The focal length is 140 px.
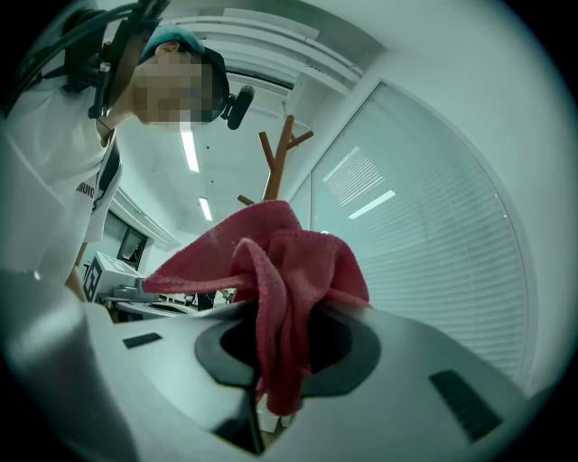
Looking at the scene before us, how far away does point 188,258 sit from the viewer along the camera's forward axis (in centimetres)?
7.8

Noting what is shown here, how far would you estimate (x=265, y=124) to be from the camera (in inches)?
59.82

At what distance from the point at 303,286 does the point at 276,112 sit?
6.706ft

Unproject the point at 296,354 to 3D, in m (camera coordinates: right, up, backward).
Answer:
(0.005, -0.086, -0.073)

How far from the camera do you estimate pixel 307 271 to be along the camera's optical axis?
0.282 ft

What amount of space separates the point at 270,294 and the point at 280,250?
1.27 inches

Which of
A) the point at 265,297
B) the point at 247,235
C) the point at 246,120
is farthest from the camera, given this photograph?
the point at 246,120

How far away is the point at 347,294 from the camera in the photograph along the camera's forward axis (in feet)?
0.280

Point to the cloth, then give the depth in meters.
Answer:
(289, 262), 0.089 meters

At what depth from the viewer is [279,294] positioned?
0.240ft

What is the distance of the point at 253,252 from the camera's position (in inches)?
3.11

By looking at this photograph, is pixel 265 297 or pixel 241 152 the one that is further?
pixel 241 152

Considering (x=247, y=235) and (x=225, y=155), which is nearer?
(x=247, y=235)

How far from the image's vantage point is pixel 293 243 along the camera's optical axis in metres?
0.092

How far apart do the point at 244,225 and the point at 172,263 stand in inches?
2.18

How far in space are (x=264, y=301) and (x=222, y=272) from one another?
0.125ft

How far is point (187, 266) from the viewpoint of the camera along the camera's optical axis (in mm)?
77

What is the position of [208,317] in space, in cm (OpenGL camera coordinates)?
(-4.1, -4.5, -5.6)
